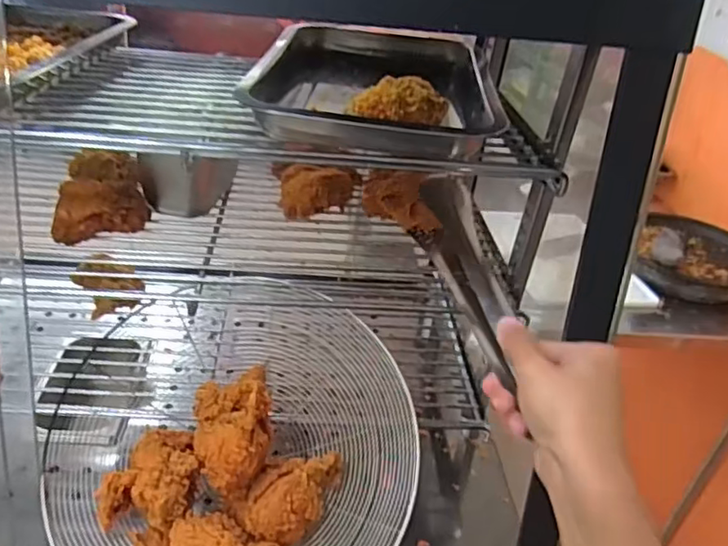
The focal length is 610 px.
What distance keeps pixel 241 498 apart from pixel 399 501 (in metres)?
0.120

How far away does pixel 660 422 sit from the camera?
1.548m

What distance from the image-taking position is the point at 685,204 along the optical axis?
171.5 centimetres

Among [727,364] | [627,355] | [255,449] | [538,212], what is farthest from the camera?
[627,355]

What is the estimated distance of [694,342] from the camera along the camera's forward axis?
1474 millimetres

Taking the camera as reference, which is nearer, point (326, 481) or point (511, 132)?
point (326, 481)

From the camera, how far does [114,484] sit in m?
0.456

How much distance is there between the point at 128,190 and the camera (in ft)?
1.915

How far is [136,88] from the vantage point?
1.954ft

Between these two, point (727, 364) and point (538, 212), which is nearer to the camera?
point (538, 212)

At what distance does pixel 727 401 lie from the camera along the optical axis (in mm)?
1413

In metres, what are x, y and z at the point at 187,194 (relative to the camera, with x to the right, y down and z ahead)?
(-0.171, -0.076, 0.583)

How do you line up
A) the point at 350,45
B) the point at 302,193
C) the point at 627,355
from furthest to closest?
the point at 627,355 > the point at 350,45 > the point at 302,193

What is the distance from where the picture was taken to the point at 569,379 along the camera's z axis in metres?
0.348

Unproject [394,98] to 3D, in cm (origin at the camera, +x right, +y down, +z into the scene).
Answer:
(2.4, -14.5, 51.0)

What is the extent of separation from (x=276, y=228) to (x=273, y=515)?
0.273 m

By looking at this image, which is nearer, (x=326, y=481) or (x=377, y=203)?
(x=326, y=481)

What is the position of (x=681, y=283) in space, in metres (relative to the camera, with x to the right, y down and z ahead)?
(0.613, 0.019, 1.226)

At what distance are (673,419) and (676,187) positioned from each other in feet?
2.069

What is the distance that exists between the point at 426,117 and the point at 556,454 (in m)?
0.286

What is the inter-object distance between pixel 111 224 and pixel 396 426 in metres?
0.306

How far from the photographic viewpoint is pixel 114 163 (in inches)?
24.17

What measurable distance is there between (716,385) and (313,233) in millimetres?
1217
